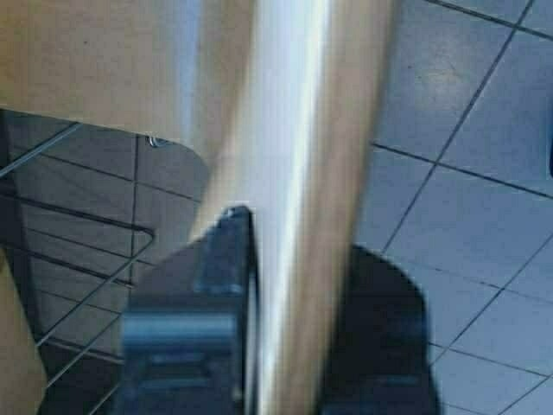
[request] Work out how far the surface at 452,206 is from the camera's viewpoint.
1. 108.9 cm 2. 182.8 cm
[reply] 1
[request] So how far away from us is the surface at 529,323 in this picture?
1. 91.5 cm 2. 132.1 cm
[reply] 2
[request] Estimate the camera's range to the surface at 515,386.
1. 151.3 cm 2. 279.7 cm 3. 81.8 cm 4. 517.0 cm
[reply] 1
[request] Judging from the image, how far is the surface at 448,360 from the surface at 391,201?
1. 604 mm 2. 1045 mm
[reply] 1
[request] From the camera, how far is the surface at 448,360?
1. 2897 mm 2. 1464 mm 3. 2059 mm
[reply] 2
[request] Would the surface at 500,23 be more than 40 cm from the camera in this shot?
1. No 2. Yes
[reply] 2
